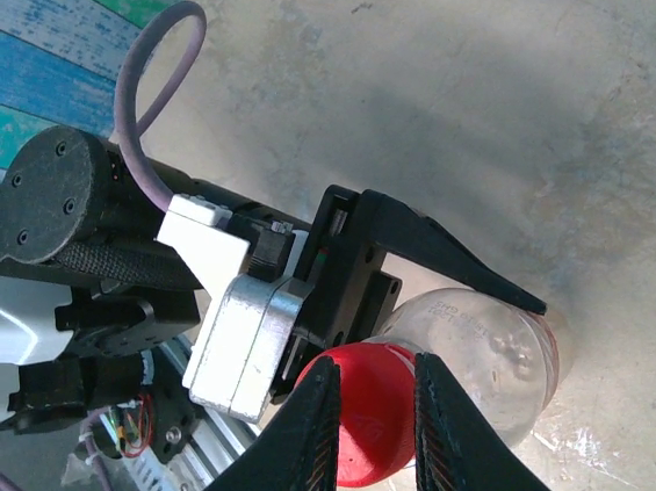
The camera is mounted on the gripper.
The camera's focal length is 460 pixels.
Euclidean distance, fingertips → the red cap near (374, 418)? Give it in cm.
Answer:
0.9cm
